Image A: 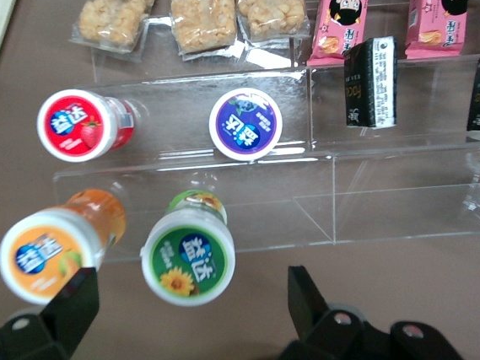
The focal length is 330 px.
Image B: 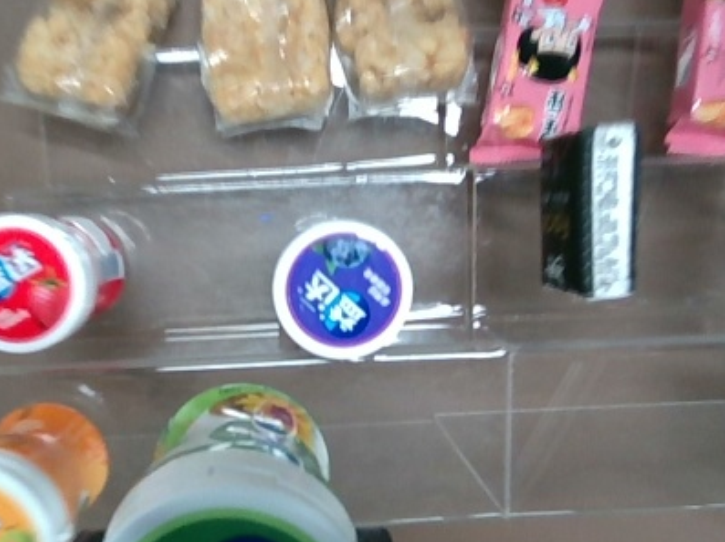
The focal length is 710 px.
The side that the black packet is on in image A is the right.
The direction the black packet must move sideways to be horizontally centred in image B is left.
